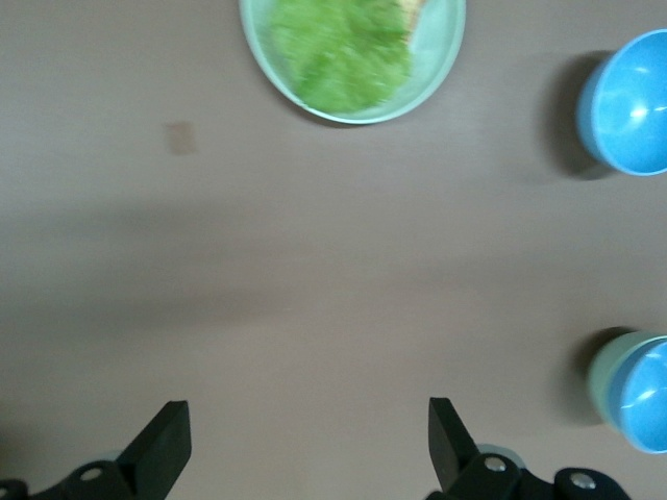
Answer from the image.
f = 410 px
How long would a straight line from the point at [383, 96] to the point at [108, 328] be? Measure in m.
I get 0.358 metres.
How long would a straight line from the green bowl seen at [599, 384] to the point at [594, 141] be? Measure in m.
I get 0.284 metres.
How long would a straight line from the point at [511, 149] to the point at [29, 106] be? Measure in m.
I get 0.471 metres.
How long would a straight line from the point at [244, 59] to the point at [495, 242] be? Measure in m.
I get 0.326 metres.
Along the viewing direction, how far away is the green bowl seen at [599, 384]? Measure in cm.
It's roughly 47.5 centimetres from the lens.
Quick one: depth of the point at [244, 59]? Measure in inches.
Its depth is about 14.9 inches.
